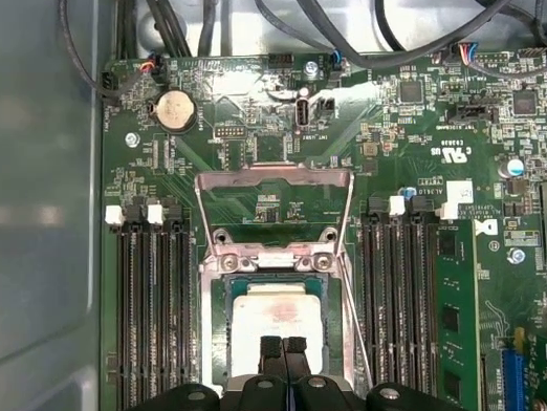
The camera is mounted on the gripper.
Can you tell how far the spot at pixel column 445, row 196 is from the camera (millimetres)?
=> Maybe 214 millimetres.
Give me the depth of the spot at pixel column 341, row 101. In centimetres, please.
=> Roughly 21.7 centimetres.
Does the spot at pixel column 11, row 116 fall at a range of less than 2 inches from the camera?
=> no
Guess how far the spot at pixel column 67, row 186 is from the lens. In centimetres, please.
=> That's 18.5 centimetres.
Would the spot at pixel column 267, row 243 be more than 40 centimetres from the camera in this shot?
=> no
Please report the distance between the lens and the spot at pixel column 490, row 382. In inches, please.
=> Around 8.2 inches.
